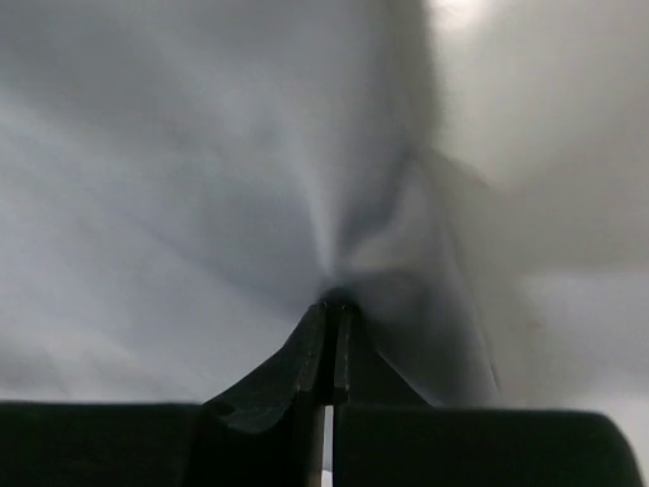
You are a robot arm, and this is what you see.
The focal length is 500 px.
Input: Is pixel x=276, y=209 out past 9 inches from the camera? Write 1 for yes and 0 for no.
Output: 0
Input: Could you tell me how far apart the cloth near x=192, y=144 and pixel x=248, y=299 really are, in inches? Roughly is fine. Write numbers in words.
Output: Two inches
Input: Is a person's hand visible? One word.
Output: No
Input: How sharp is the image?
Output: The image is soft and somewhat blurry.
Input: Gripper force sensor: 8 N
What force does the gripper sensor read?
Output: 8 N
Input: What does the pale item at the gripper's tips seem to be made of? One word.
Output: Fabric
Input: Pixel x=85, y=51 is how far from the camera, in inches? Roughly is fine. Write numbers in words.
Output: Six inches
